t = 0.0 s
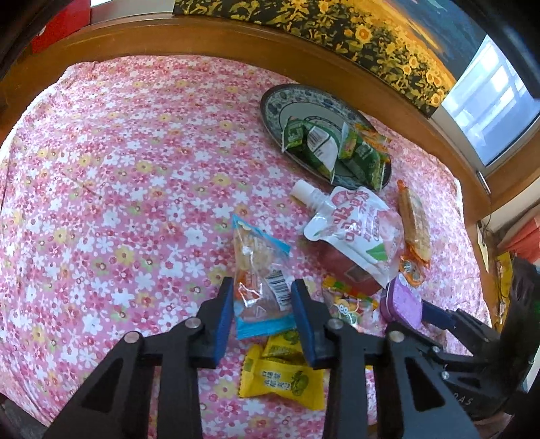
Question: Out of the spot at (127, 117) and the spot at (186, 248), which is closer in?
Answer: the spot at (186, 248)

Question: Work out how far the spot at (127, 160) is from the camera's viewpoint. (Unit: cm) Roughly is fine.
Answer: 13 centimeters

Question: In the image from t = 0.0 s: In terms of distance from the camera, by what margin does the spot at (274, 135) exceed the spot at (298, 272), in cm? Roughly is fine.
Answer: 4 centimeters

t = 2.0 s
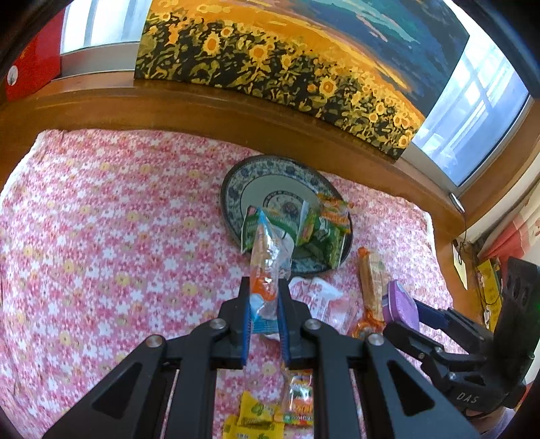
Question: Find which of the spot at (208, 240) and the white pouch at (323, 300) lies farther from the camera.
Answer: the spot at (208, 240)

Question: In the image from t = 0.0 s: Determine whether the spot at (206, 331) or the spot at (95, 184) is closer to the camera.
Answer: the spot at (206, 331)

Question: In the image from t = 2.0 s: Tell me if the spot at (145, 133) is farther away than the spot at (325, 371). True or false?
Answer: true

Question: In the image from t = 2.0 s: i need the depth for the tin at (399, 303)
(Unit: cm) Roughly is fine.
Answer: 13 centimeters

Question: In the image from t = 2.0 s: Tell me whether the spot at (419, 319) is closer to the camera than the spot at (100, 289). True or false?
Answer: false

